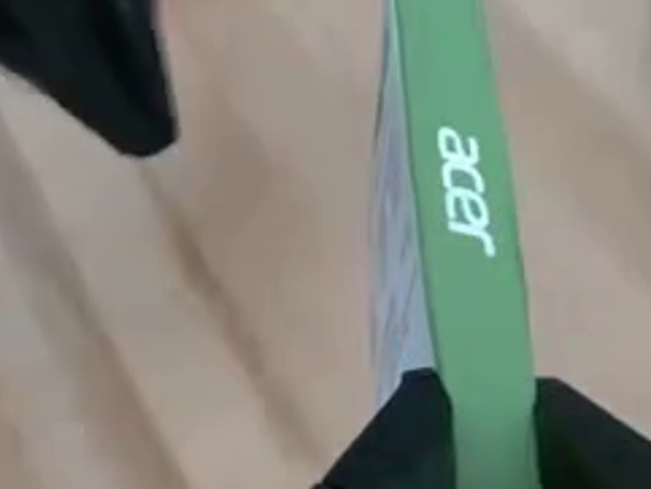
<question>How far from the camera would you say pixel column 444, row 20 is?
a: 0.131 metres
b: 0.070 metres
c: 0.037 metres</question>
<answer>a: 0.131 metres</answer>
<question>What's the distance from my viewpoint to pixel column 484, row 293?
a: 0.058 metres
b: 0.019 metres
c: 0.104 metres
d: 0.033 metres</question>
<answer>c: 0.104 metres</answer>
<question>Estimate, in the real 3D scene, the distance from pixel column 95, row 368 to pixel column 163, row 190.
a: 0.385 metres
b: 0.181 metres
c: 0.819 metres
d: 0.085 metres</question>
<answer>d: 0.085 metres</answer>
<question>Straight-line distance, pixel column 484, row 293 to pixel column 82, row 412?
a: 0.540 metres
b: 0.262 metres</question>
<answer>b: 0.262 metres</answer>
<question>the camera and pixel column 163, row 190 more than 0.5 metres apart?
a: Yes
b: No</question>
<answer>b: No</answer>
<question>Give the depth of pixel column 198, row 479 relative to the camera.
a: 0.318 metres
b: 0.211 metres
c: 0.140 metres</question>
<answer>a: 0.318 metres</answer>
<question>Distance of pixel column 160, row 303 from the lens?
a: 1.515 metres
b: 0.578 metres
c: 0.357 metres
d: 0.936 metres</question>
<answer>c: 0.357 metres</answer>
